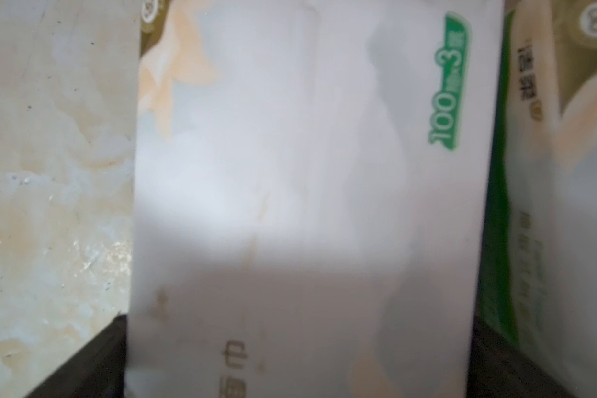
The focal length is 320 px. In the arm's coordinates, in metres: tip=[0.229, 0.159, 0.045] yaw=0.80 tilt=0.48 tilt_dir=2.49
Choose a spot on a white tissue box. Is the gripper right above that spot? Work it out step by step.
White tissue box: at (305, 151)
Spot straight below the gripper: (298, 288)
Error right in the image: about 0.005 m
Error up in the image: about 0.051 m
Image right, in the arm's axes = (cos(yaw), sin(yaw)) = (cos(0.80), sin(0.80)) = (0.697, 0.717)
Image up, in the arm's axes = (-sin(yaw), cos(yaw)) = (-0.717, 0.697)
Move = error right * image right + error up * image up = 0.005 * (0.697, 0.717) + 0.051 * (-0.717, 0.697) = (-0.033, 0.039) m
Goal = tip + move = (0.229, 0.159) + (-0.033, 0.039) = (0.196, 0.198) m
Distance to move = sqrt((-0.033)^2 + 0.039^2) = 0.051 m
Lined up (within 0.02 m)? 0.051 >= 0.02, so no
